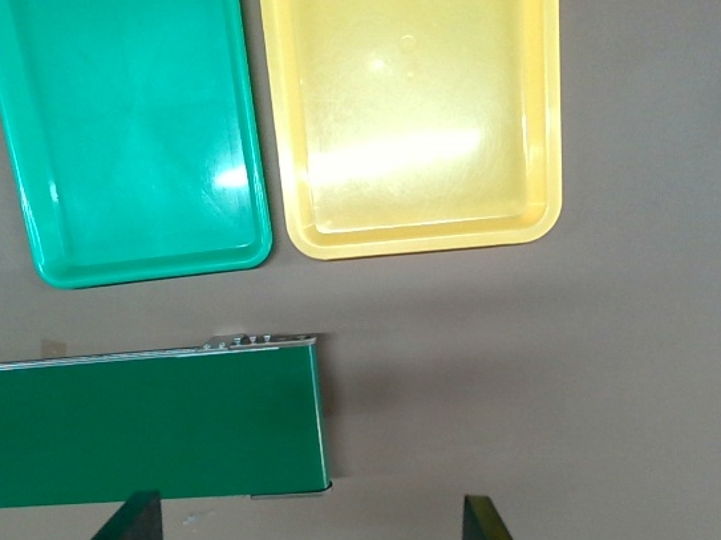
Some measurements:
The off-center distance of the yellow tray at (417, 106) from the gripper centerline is 7.9 cm to the right.
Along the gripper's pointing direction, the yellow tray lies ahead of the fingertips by 36.4 cm.
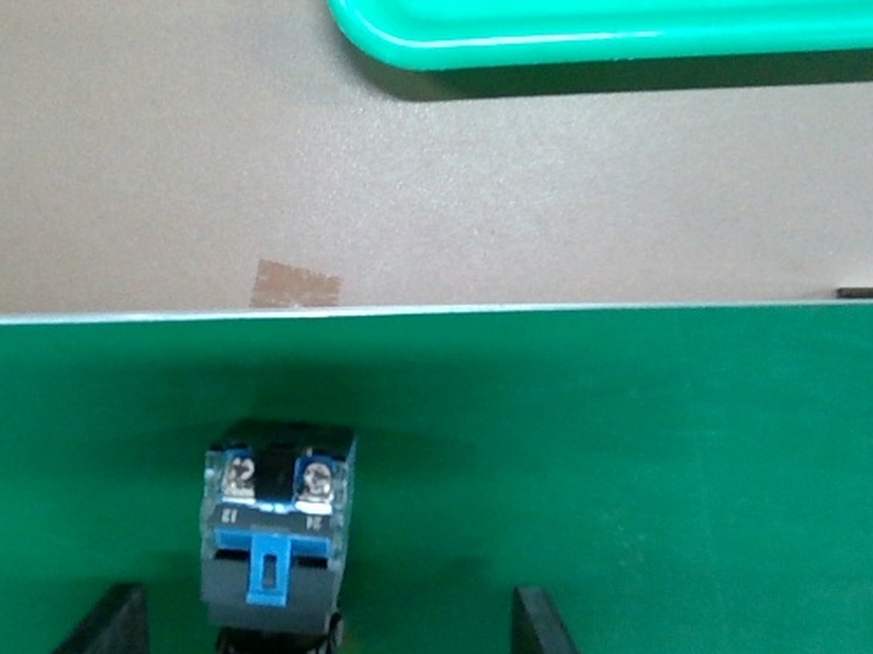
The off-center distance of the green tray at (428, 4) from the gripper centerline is 2.8 cm to the right.
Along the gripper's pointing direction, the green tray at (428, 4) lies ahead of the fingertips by 7.7 cm.
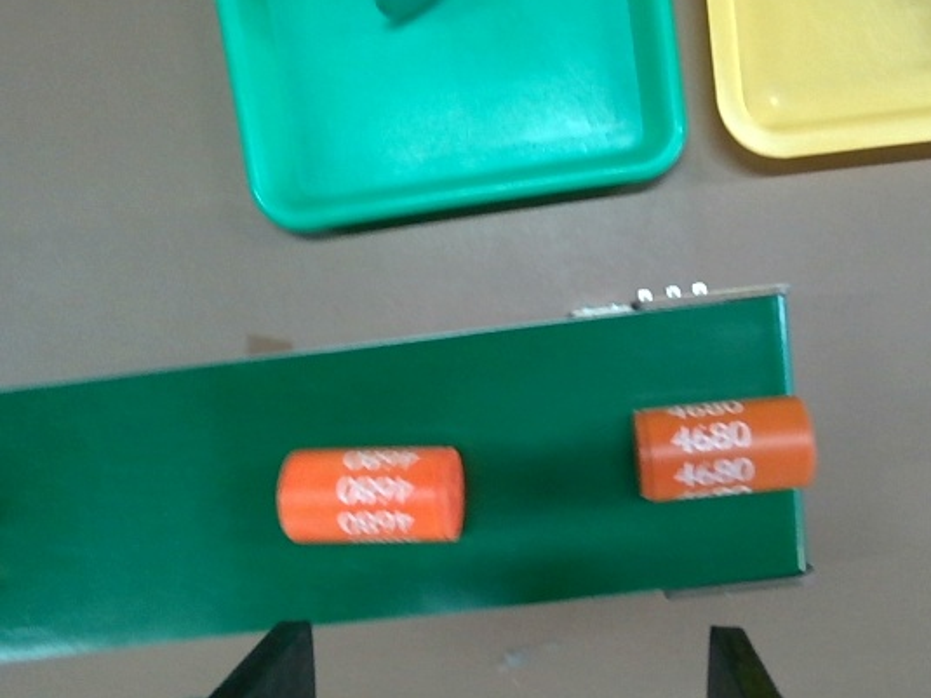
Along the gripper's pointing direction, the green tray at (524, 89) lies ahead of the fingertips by 26.3 cm.
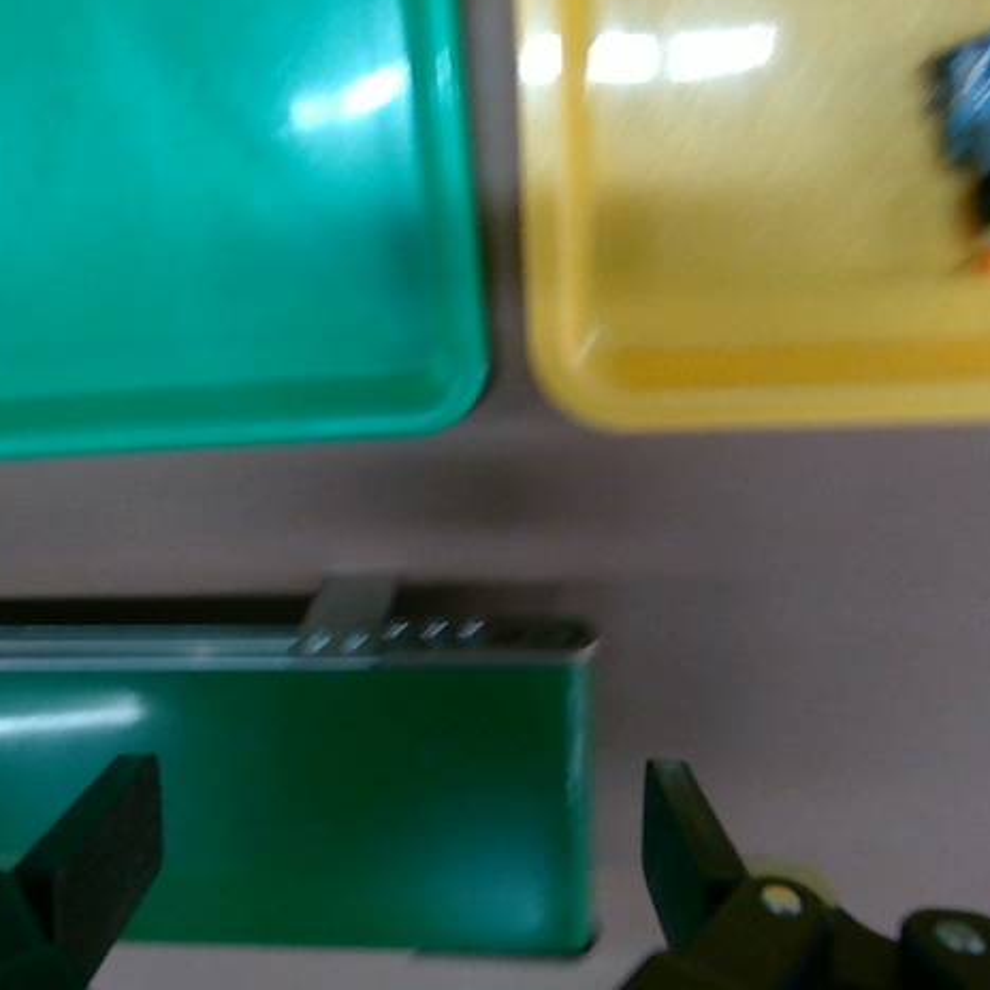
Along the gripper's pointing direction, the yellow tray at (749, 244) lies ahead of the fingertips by 15.7 cm.
